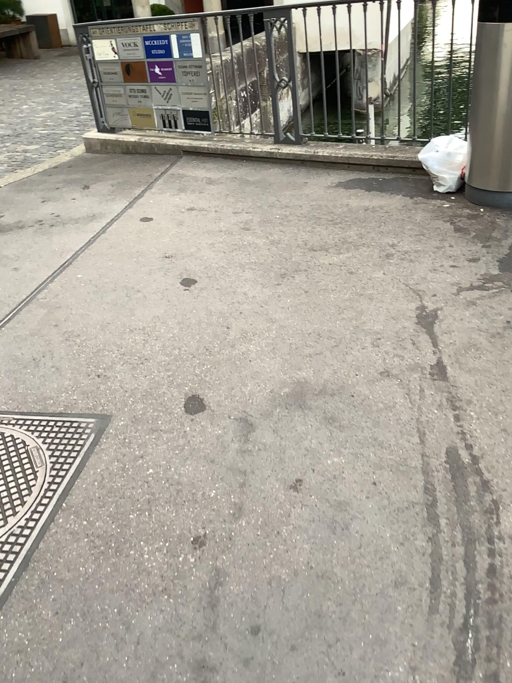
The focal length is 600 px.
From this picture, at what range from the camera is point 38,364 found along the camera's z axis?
2568 millimetres

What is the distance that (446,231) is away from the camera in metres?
3.37

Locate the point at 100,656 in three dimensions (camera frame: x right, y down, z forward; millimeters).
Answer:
(-365, 739, 1414)

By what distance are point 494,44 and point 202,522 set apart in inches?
116

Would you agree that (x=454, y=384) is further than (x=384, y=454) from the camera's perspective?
Yes

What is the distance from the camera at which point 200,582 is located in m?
1.56

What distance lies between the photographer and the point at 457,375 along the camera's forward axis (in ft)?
7.31

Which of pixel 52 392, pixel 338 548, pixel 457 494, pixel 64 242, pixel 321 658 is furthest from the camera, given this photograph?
pixel 64 242

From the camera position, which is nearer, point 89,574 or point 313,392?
point 89,574

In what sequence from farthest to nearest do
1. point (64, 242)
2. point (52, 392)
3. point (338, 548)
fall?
point (64, 242) → point (52, 392) → point (338, 548)

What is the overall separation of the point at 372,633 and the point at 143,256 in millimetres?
2578

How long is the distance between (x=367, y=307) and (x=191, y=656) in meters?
1.73

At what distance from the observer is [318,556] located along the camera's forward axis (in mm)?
1599

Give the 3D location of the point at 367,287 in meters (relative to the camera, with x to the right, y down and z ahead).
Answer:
(0.53, -0.26, 2.90)

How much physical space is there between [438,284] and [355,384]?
878 millimetres

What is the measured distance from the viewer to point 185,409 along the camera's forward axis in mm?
2214

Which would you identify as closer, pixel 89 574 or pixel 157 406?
pixel 89 574

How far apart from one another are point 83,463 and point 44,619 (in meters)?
0.57

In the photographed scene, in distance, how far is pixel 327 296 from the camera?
2860 millimetres

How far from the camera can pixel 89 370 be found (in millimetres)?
2497

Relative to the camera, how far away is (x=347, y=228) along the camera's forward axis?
358cm

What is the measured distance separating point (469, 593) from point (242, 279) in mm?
1980

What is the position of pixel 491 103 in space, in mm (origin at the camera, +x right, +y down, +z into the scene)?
(1299, -1310, 3322)
